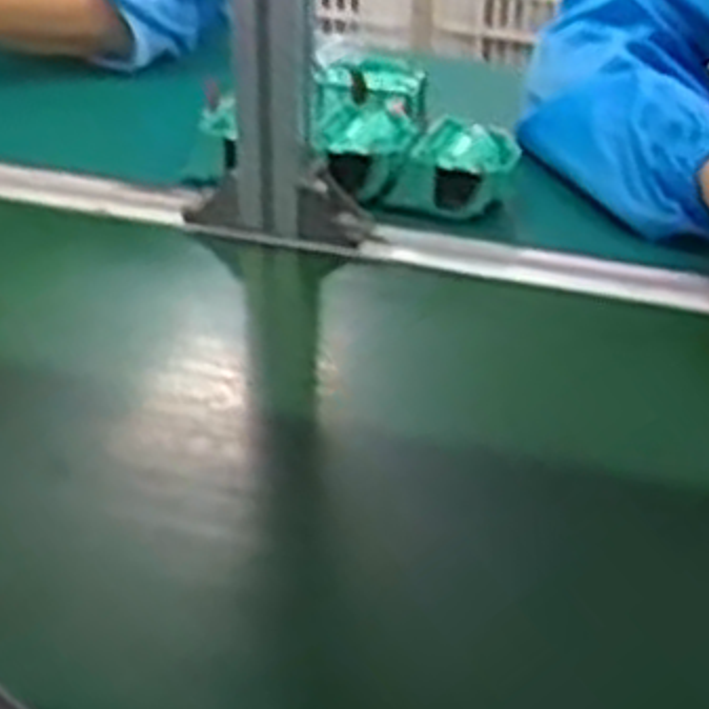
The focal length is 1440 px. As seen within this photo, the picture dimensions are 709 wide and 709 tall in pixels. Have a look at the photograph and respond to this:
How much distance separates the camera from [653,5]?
1000 millimetres

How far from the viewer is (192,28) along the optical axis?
1.141 meters

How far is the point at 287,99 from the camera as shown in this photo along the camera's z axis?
2.927ft

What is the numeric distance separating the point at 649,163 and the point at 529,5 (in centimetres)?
83.6

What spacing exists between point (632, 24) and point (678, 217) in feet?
0.521

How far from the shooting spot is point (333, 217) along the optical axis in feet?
3.026

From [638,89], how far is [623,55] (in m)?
0.046

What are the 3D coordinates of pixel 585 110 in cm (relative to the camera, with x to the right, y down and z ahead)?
(15.9, -16.8, 97.9)

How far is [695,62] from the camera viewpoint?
1018 millimetres

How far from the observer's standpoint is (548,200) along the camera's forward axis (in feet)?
3.181

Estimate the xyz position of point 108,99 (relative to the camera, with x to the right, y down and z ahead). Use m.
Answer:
(-0.192, -0.201, 1.160)

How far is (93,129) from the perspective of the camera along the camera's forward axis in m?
1.174

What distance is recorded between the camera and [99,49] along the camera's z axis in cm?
112.8

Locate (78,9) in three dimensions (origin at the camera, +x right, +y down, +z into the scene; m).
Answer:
(-0.206, -0.261, 1.113)

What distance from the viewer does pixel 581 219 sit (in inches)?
37.42
